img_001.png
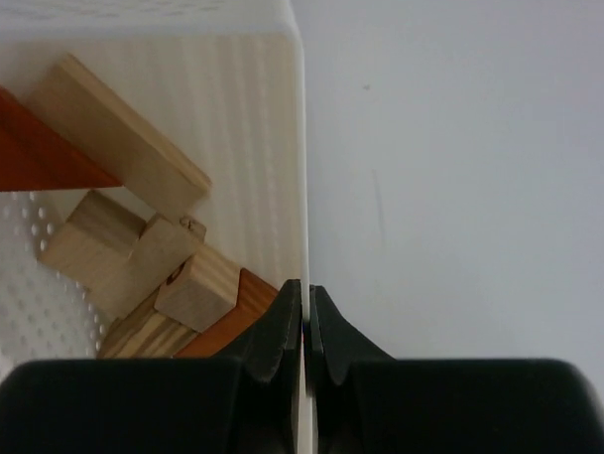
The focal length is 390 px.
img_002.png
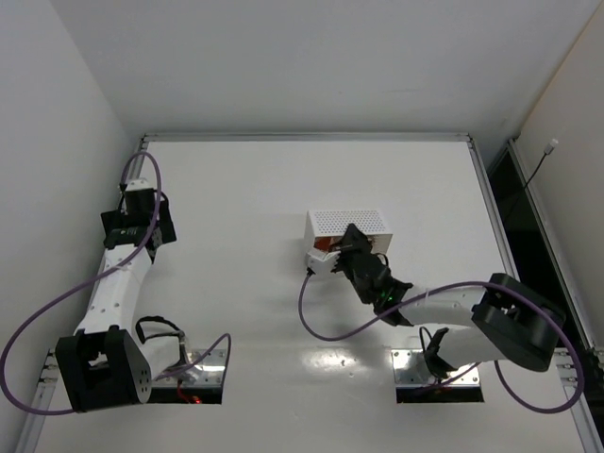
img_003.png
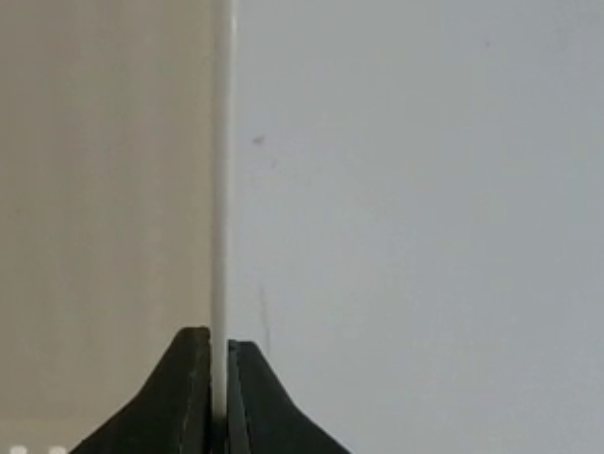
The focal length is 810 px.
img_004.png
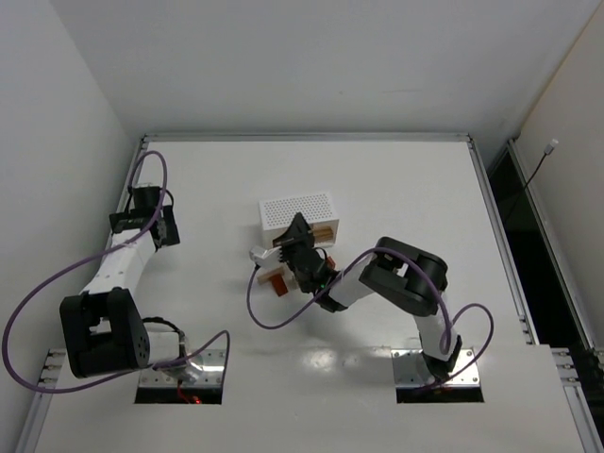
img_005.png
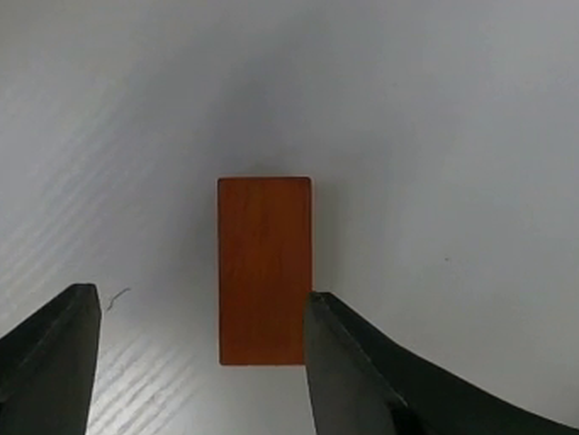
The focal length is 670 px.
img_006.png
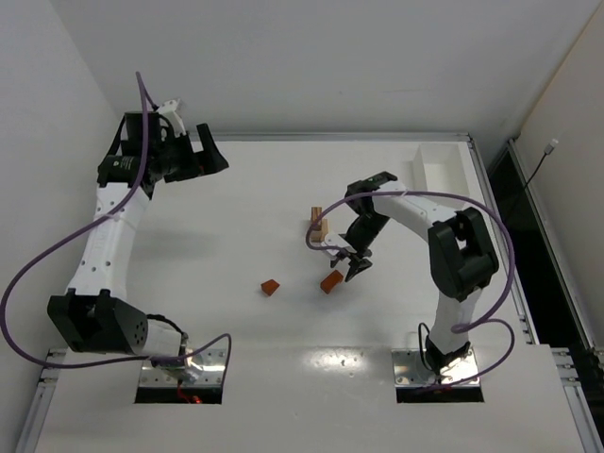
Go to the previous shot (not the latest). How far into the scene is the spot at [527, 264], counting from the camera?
Somewhere near 9.8 inches.
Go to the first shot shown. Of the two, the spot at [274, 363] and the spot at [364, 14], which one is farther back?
The spot at [364, 14] is the farther one.
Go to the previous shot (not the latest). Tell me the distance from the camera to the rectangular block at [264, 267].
About 8.4 inches from the camera.
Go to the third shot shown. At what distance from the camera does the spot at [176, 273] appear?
Somewhere near 8.6 inches.
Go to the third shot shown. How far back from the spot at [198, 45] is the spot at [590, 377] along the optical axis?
The spot at [590, 377] is farther by 21.6 inches.
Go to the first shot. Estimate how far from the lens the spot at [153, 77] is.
Approximately 7.1 inches.
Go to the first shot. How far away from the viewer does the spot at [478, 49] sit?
21.0 inches, roughly.
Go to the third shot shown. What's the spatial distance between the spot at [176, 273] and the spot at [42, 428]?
The distance is about 2.8 inches.
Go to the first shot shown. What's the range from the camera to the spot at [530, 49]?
Roughly 20.5 inches from the viewpoint.
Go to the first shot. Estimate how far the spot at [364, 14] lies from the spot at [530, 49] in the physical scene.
About 9.0 inches apart.
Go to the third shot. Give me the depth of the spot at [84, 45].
Around 7.3 inches.
